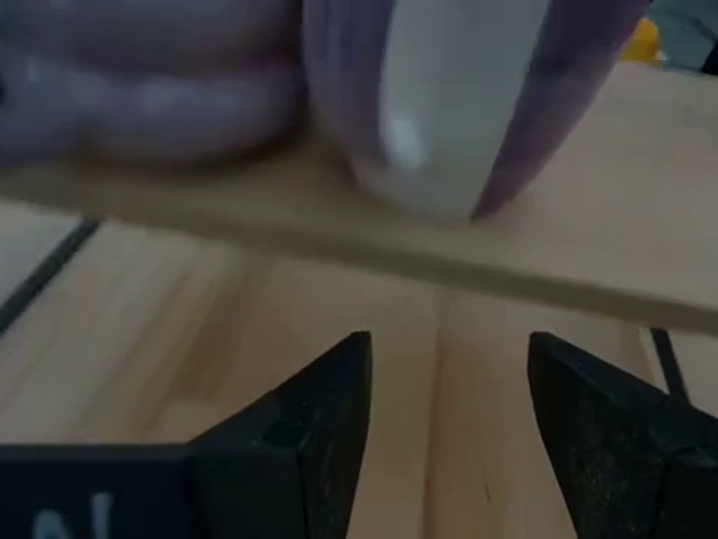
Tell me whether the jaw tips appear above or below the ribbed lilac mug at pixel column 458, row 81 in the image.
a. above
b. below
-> b
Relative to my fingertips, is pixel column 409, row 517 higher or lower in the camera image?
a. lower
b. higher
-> a
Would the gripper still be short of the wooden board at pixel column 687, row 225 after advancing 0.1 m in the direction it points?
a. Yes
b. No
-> b
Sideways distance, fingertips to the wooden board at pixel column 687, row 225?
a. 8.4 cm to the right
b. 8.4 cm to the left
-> a
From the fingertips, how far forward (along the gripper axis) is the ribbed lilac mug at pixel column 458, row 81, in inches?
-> 0.7 in.
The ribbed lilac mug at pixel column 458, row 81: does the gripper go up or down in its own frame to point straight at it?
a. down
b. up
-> b
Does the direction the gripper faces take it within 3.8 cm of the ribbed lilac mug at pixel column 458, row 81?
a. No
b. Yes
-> a
